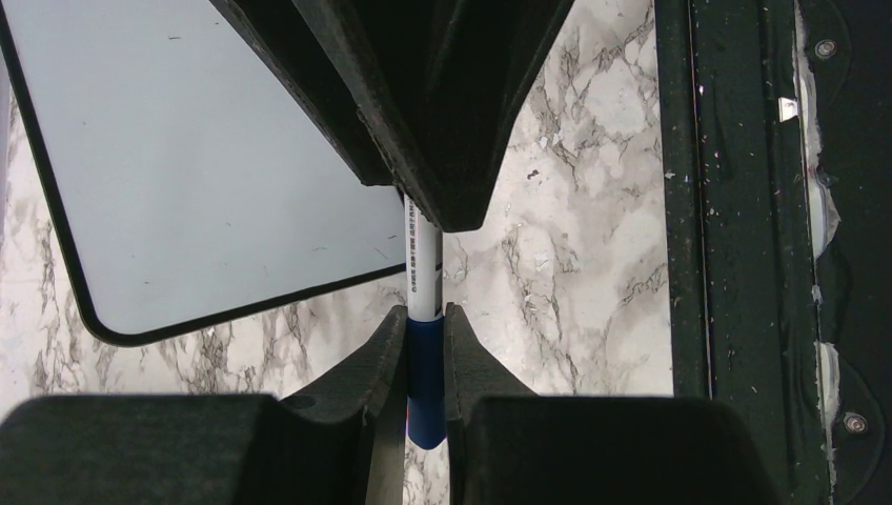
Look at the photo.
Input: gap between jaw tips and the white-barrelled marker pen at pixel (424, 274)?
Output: around 3.1 cm
